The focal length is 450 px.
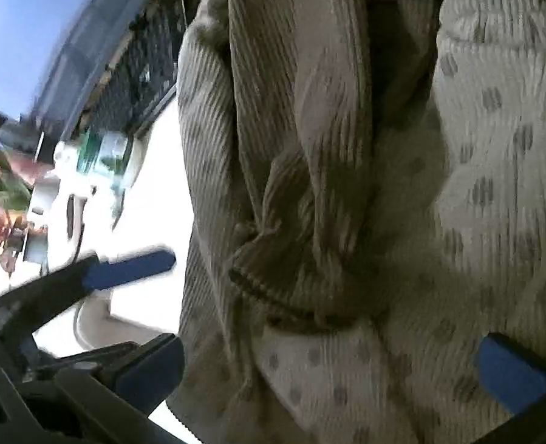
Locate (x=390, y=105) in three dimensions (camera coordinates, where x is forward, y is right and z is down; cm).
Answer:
(19.0, 5.1, -5.3)

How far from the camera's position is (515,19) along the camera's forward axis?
13.5 centimetres

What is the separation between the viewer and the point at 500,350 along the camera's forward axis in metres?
0.104

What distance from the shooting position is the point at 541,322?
0.114 metres

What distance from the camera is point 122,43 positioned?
0.493 metres

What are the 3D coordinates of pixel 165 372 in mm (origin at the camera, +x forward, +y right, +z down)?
(115, -30, 40)

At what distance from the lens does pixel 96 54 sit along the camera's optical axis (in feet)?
1.673

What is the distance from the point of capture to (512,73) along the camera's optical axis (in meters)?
0.136

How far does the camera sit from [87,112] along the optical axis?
63.4 centimetres

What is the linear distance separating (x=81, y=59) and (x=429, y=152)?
1.654 ft

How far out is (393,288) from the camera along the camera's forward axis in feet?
0.548

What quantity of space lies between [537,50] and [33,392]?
0.586ft

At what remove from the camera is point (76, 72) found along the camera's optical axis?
1.788 ft

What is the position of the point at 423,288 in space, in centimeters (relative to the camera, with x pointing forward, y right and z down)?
(15.6, 5.5, 2.4)
